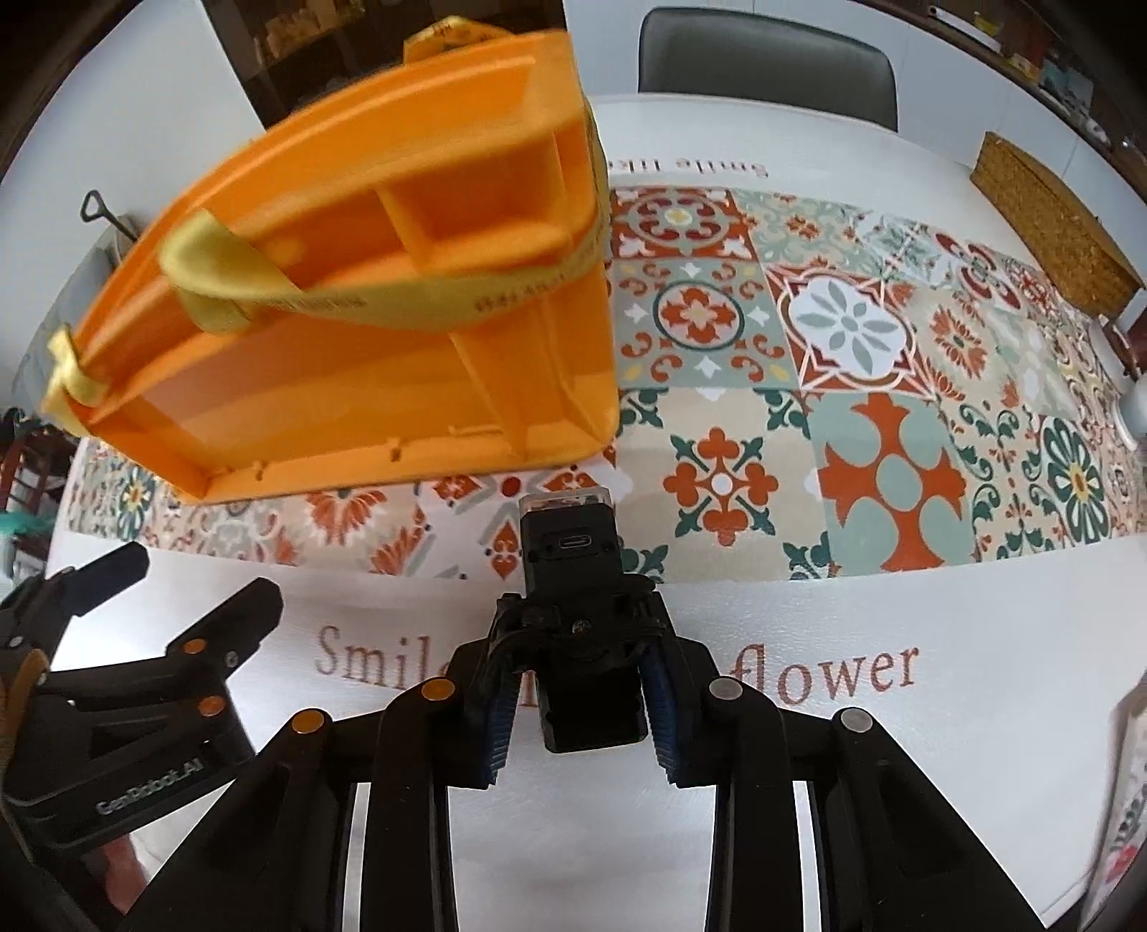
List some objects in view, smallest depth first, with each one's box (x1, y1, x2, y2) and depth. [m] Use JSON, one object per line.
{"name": "orange plastic bin", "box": [46, 32, 618, 502], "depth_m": 0.085}
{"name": "patterned table runner", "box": [67, 187, 1147, 585], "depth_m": 0.197}

